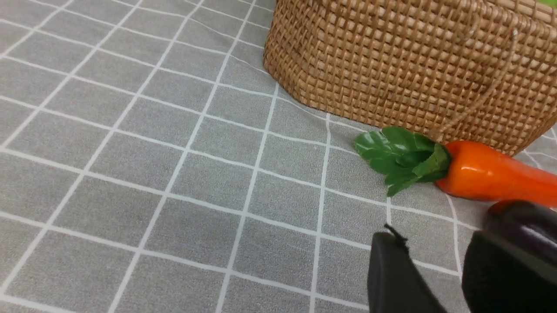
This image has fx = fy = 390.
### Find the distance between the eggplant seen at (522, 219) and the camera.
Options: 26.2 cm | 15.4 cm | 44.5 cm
26.2 cm

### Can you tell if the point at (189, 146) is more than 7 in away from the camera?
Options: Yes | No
Yes

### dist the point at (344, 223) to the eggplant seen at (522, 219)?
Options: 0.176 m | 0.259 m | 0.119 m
0.119 m

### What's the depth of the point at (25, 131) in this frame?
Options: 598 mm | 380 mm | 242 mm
242 mm

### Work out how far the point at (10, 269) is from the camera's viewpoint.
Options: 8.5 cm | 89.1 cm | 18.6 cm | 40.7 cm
18.6 cm

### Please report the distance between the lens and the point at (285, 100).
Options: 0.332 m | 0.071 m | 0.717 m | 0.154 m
0.332 m

